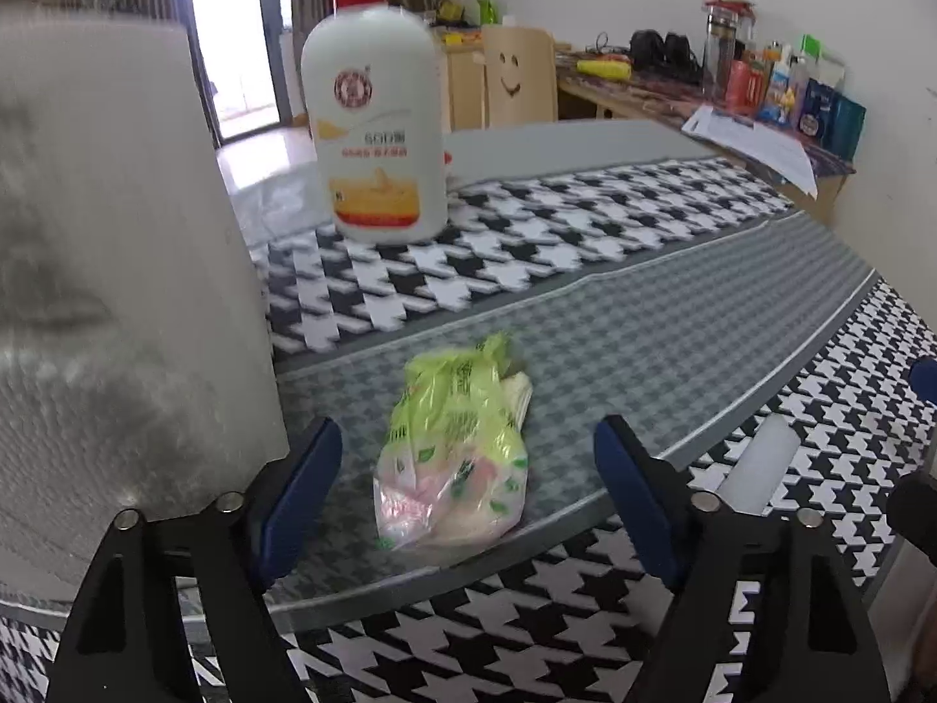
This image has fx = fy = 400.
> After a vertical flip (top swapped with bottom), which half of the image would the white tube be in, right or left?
right
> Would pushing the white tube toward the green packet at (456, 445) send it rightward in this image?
no
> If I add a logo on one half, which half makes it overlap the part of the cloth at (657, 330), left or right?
right
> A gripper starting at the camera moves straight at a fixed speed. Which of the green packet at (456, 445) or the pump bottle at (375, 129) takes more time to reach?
the pump bottle
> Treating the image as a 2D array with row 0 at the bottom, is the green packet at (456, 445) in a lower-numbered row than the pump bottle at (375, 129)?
yes
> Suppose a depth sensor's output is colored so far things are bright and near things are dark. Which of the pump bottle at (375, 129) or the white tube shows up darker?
the white tube
